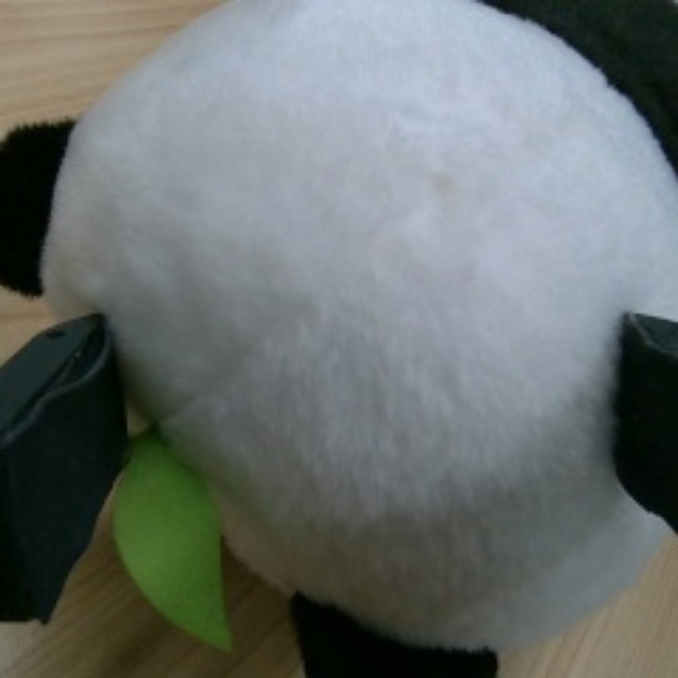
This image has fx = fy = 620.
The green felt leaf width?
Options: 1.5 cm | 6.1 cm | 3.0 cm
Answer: 1.5 cm
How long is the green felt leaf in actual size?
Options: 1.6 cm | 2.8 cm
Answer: 2.8 cm
